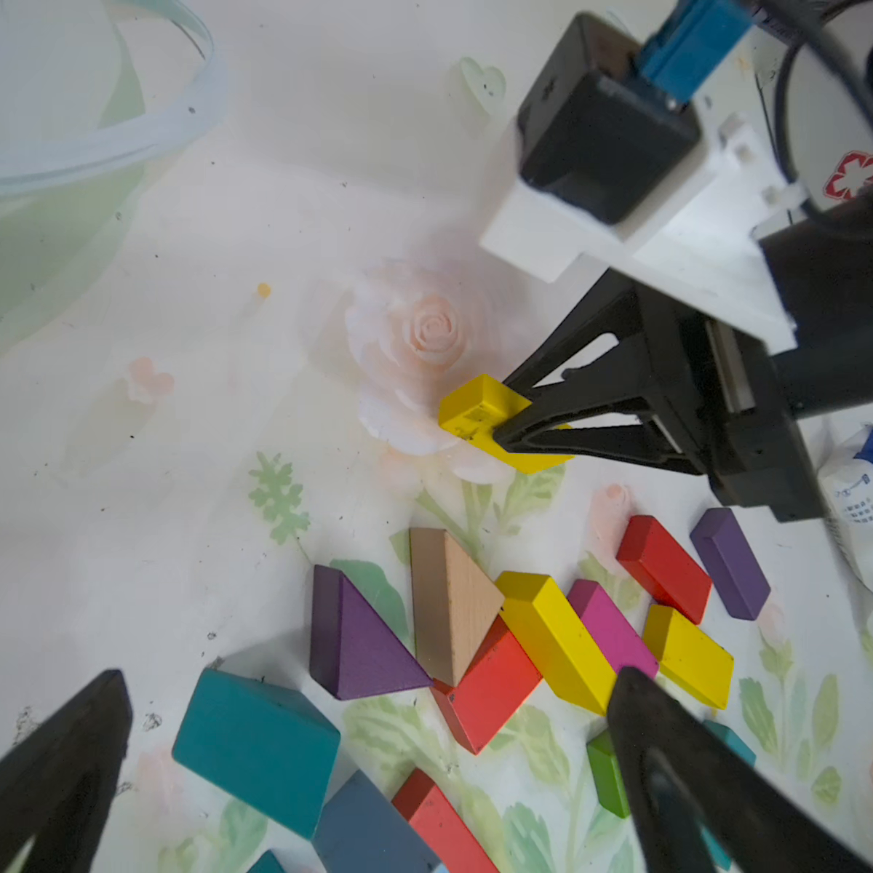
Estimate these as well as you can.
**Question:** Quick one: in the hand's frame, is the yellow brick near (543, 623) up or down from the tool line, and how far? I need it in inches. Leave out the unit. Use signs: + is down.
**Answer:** 2.9

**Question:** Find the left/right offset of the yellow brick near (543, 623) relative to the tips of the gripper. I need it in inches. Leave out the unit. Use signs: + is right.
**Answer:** 2.7

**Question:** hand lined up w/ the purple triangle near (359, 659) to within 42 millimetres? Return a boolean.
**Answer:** false

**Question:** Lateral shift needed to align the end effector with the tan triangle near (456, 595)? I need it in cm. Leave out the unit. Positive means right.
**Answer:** 3.3

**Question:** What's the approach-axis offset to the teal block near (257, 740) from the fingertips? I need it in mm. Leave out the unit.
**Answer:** 39

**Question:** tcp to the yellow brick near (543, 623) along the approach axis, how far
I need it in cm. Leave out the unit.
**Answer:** 8.4

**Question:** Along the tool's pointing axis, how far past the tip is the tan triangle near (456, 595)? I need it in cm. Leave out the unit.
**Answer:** 8.6

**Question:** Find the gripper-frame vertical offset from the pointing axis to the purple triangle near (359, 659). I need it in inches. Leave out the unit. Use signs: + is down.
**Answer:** 2.5

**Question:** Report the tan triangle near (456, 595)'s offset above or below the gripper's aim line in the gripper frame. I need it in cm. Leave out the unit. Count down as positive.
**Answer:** 6.1

